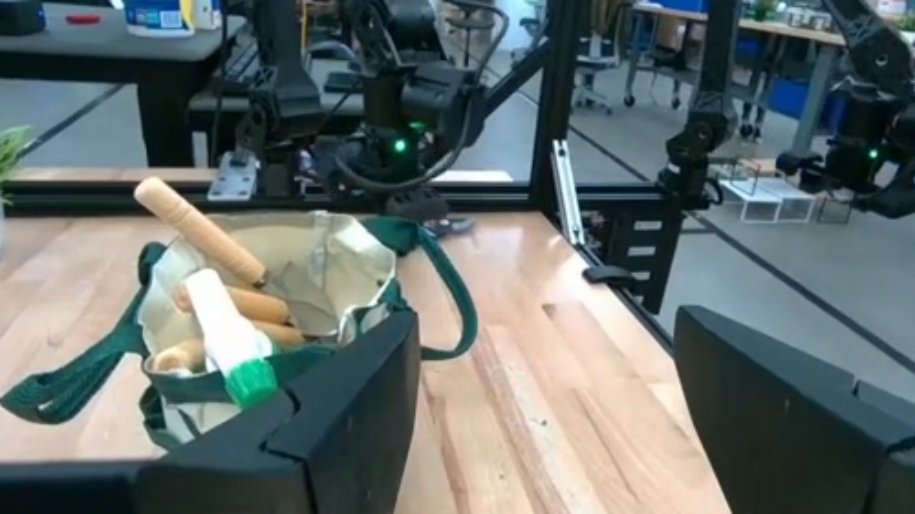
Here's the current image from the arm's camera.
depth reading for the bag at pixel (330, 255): 39.2 cm
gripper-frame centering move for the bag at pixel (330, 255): 11.5 cm left, 9.7 cm down
